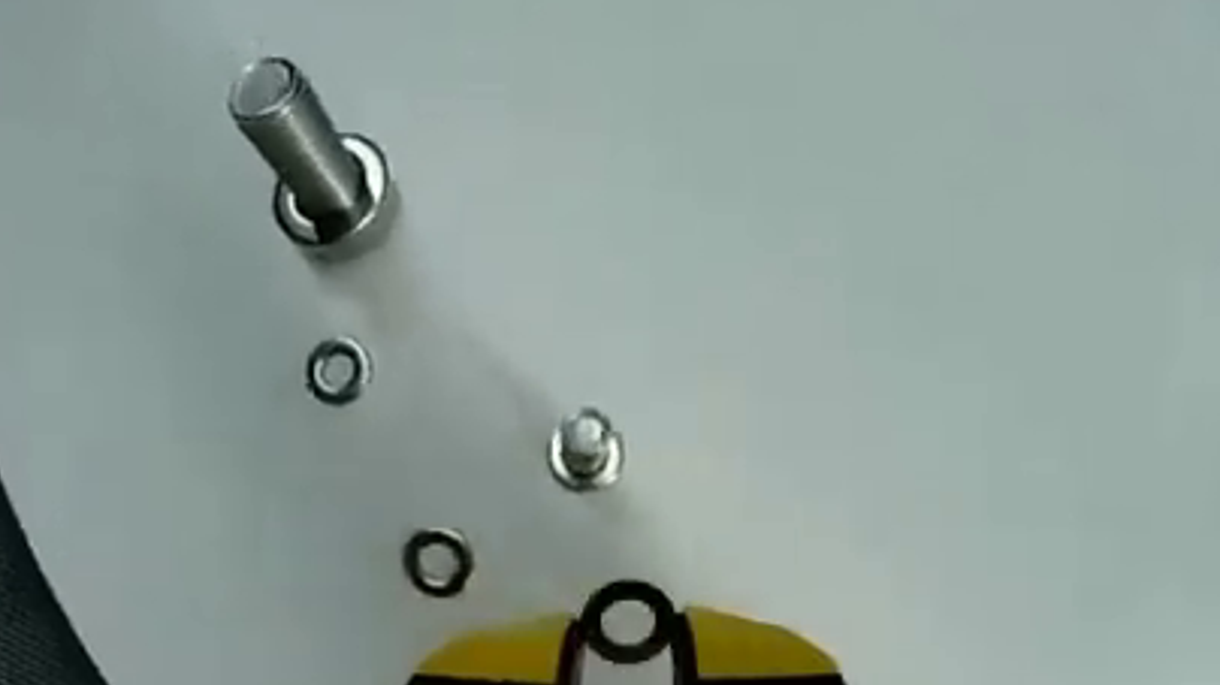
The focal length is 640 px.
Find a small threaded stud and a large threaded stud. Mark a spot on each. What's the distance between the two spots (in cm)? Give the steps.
Small threaded stud: at (584, 454), depth ≈ 17.0 cm
Large threaded stud: at (306, 155), depth ≈ 13.8 cm
Gap in the image plane ≈ 10.0 cm
Depth gap = 17.0 - 13.8 = 3.2 cm
Total distance = √(gap in the image plane² + depth gap²) = √(10.0² + 3.2²) = 10.5 cm
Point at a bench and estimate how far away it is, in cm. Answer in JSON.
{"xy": [946, 155], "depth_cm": 19.9}
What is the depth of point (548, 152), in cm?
19.2
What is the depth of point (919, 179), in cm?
19.6
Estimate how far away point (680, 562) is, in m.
0.163
